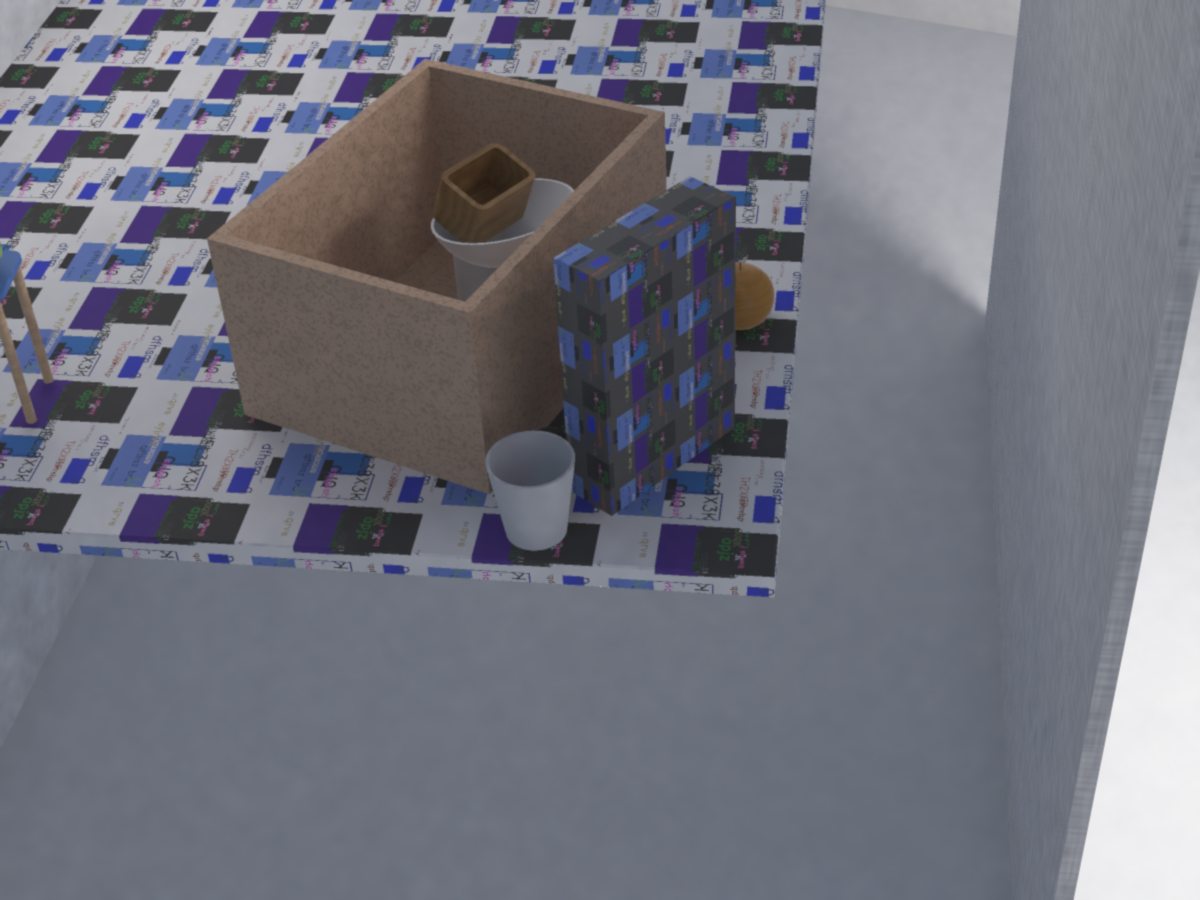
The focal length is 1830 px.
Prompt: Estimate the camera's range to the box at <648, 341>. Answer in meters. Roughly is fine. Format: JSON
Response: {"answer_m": 1.7}

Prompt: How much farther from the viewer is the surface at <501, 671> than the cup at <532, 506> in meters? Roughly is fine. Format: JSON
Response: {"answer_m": 1.0}

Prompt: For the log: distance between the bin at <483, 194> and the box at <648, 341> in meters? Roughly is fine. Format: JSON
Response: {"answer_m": 0.4}

